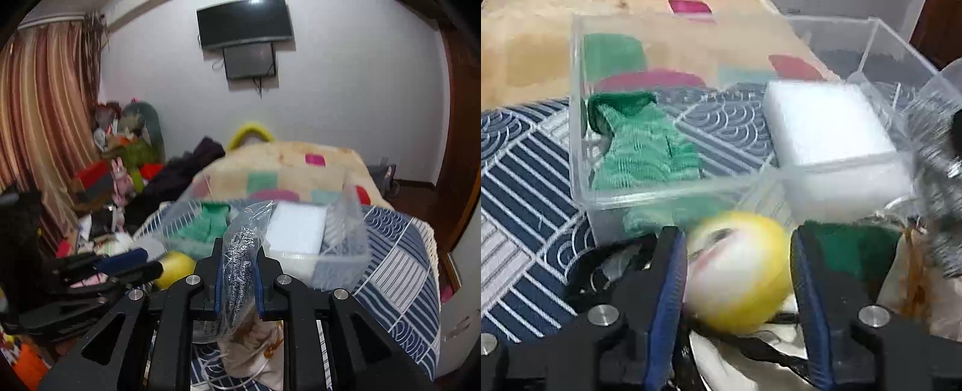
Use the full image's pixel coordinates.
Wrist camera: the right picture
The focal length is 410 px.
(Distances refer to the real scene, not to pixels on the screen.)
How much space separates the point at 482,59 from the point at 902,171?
0.540 meters

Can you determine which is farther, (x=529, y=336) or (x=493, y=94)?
(x=493, y=94)

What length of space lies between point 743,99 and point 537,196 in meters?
0.183

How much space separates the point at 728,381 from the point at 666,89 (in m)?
0.230

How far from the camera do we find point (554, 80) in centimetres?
50.8

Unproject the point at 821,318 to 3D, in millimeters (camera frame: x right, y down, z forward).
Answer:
(21, 27, 85)

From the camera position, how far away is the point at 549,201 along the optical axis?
23.8 centimetres

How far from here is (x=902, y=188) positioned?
0.228 metres

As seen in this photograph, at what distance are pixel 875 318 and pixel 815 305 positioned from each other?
15 millimetres

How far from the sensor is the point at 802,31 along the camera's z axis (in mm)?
309

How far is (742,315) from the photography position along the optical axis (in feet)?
0.496

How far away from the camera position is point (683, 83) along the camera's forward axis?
314 millimetres

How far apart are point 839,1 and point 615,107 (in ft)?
6.537

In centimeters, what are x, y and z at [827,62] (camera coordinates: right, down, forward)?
(9.3, -11.5, 33.7)

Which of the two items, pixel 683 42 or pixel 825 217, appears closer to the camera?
pixel 825 217

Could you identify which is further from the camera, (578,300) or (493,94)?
(493,94)

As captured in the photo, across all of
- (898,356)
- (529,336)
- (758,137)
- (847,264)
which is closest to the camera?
(898,356)

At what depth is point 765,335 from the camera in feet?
0.545

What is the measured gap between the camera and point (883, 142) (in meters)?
0.272

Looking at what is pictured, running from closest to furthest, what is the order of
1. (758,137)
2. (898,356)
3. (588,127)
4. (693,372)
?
1. (898,356)
2. (693,372)
3. (588,127)
4. (758,137)

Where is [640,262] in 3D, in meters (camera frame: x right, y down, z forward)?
(-0.037, 0.031, 0.186)

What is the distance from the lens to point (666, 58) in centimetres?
29.4

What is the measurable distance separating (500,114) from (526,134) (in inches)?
1.45
